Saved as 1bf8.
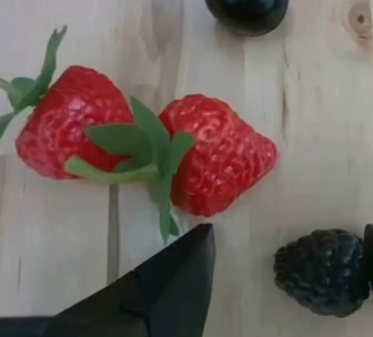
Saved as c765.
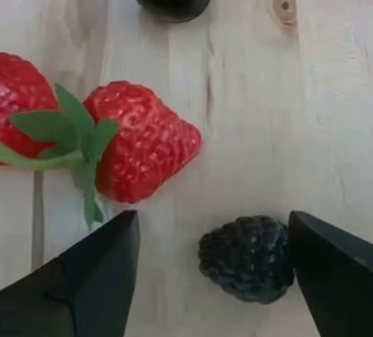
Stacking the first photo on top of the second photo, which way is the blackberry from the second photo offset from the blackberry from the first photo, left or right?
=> left
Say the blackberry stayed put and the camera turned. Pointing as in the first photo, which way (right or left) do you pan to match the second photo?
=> right
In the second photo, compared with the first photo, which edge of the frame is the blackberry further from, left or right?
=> right
